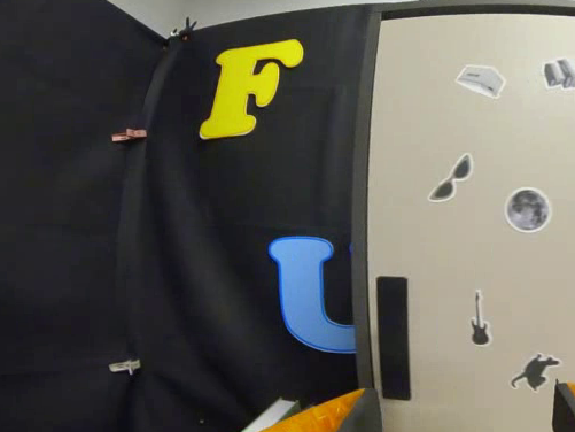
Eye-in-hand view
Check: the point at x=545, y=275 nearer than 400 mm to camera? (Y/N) Y
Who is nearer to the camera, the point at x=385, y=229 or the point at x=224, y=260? the point at x=385, y=229
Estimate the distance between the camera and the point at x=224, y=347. about 890 mm
